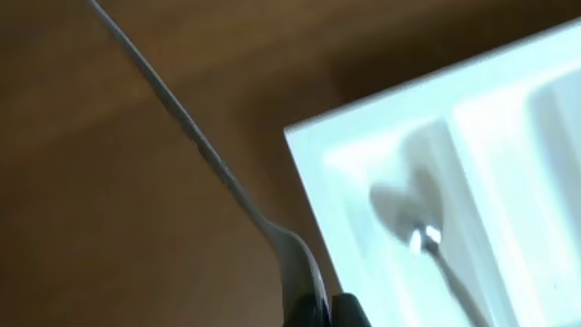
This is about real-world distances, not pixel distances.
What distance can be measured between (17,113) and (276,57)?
21.6cm

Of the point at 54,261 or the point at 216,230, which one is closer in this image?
the point at 216,230

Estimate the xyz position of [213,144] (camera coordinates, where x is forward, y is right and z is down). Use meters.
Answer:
(0.358, -0.054, -0.014)

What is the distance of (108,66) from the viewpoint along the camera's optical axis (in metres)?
0.37

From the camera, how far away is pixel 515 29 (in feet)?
0.97

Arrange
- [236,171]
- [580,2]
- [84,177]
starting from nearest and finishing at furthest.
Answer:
1. [580,2]
2. [236,171]
3. [84,177]

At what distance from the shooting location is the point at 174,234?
374mm

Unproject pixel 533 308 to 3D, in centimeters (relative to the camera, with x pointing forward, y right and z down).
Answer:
(31.0, 16.0, 9.5)

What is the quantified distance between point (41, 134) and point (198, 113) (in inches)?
5.26

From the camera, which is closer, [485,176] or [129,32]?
[485,176]

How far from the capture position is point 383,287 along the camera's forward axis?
1.097 ft

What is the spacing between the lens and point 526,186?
30.3cm

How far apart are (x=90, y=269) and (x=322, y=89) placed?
23.0 cm

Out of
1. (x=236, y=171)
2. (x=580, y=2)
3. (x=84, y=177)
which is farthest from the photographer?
(x=84, y=177)

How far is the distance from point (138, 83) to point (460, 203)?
245 millimetres

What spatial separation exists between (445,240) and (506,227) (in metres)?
0.04

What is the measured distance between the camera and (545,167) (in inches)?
11.73

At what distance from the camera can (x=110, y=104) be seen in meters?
0.38

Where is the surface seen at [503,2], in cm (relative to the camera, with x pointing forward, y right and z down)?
(29.5, 13.6, -10.3)

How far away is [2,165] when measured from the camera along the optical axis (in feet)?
1.34

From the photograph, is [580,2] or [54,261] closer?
[580,2]

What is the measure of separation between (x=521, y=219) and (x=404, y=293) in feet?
0.30

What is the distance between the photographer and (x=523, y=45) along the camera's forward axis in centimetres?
24.4
